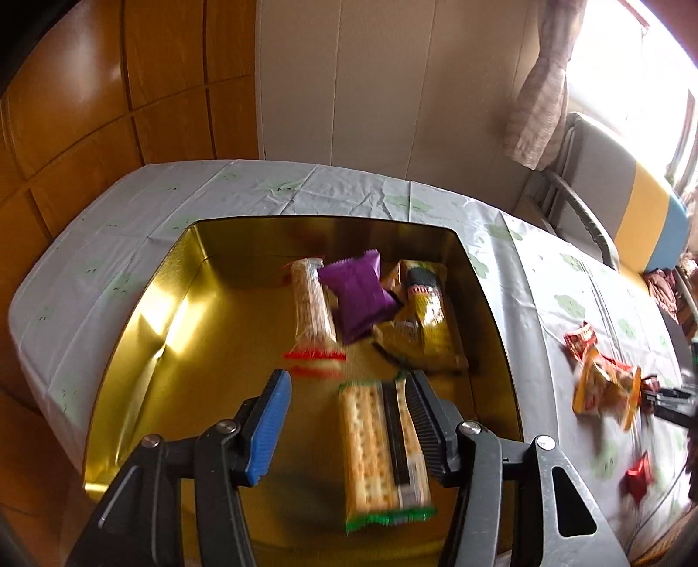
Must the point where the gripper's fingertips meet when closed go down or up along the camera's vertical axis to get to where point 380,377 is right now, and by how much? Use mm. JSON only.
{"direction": "down", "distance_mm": 22}

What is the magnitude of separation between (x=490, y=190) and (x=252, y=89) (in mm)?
1294

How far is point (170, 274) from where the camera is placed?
0.687 ft

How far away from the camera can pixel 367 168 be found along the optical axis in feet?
4.021

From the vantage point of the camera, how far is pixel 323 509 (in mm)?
136

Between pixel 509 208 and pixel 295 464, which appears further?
pixel 509 208

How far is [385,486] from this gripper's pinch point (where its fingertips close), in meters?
0.077

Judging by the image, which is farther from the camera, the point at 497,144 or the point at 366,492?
the point at 497,144

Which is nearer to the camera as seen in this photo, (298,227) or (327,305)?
(327,305)

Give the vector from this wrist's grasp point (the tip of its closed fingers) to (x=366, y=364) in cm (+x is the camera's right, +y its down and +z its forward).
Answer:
(1.5, 1.2, 7.6)

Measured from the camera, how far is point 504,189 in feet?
3.549

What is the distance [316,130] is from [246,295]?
1226mm

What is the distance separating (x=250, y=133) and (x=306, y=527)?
4.874 ft

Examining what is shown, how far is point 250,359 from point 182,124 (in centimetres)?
96.8

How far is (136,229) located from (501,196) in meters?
1.438

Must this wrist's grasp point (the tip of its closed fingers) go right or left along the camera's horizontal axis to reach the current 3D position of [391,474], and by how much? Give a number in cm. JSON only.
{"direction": "right", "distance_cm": 2.7}

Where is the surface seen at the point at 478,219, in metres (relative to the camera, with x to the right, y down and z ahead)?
(0.204, -0.132, 0.365)

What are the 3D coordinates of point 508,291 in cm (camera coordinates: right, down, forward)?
(18.9, -1.5, 27.2)

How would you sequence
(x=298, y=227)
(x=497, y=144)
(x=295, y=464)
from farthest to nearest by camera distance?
1. (x=497, y=144)
2. (x=298, y=227)
3. (x=295, y=464)

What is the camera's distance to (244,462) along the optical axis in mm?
64

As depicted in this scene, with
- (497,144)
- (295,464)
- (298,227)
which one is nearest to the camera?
(295,464)

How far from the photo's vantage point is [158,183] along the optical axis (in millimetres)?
406

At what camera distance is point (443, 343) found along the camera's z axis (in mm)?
192

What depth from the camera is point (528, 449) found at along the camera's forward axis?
0.063 metres

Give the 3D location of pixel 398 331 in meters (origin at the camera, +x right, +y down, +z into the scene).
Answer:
(0.039, 0.021, 0.201)

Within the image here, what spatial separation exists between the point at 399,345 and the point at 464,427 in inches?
4.95

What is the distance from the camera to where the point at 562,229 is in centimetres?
81.4
